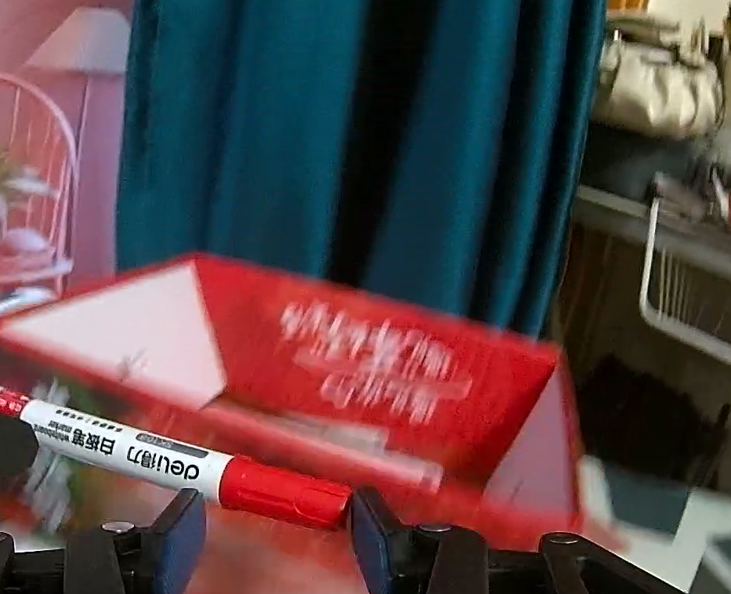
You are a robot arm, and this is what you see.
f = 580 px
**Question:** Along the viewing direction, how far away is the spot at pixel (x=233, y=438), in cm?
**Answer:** 21.9 centimeters

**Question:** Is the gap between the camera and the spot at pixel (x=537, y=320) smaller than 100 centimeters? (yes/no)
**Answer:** yes

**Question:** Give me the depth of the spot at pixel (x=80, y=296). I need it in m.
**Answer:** 0.335 meters

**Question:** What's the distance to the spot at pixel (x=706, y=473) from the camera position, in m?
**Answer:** 0.793 meters

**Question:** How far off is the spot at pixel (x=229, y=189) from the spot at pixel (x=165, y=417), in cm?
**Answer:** 37.9 centimeters

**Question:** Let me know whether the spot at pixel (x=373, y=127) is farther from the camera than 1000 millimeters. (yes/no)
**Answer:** no

